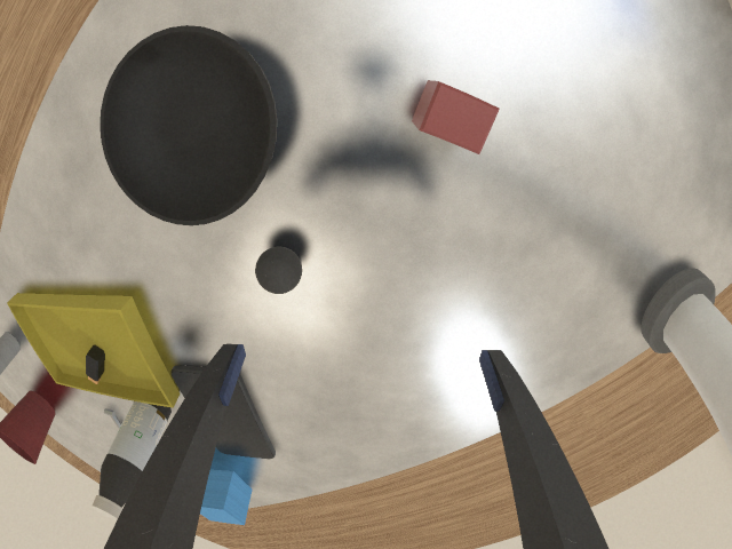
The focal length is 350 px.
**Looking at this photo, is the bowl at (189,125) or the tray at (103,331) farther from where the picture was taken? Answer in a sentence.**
The more distant is the tray.

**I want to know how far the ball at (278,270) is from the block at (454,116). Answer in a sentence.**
They're about 0.129 m apart.

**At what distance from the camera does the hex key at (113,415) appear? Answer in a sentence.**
The hex key at (113,415) sits about 0.355 m away.

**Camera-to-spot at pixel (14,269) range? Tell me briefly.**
Estimated at 0.242 m.

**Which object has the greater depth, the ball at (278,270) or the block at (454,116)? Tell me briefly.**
Looks like the ball.

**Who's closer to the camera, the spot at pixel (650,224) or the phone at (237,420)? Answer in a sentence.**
The nearer one is the spot at pixel (650,224).

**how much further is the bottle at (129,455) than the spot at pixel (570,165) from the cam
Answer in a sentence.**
I'd say 0.068 m.

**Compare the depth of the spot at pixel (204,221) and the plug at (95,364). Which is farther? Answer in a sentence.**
That's the plug at (95,364).

